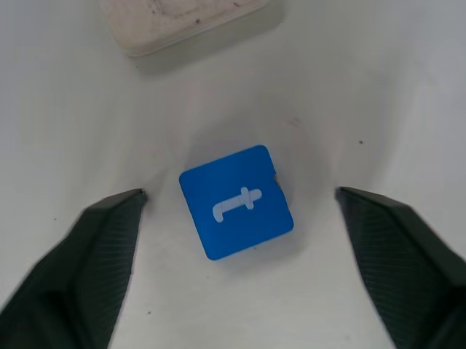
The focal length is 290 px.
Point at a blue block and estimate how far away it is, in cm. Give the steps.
Location: (235, 198)
Edges: (221, 158), (252, 245)
Size in the image = sqrt((252 - 221)^2 + (245 - 158)^2) = 92 px
Physical size: about 2.9 cm
Distance from the camera = focal length * physical size / size in the image = 290 * 2.9 / 92 = 9.1 cm
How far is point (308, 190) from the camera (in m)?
0.107
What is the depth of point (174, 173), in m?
0.106
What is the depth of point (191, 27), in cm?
10.0
